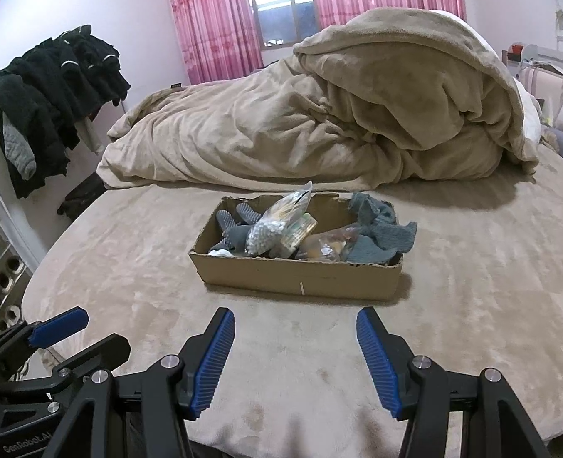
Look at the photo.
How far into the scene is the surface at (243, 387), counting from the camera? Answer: ~9.4 in.
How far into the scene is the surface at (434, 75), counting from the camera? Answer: ~10.7 in.
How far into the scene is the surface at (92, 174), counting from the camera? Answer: ~61.6 in.
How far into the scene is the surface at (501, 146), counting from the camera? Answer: ~16.9 in.
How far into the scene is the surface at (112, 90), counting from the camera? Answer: ~51.6 in.
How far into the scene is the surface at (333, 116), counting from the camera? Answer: ~18.7 in.
